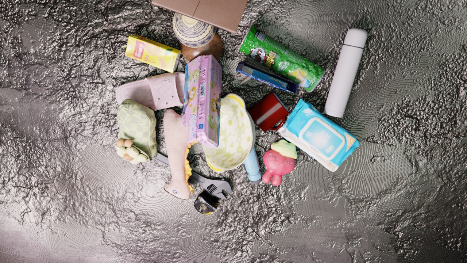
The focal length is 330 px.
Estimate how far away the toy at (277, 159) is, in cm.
94.2
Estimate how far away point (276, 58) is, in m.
0.820
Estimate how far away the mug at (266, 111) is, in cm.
90.5
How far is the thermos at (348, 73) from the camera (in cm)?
86.5
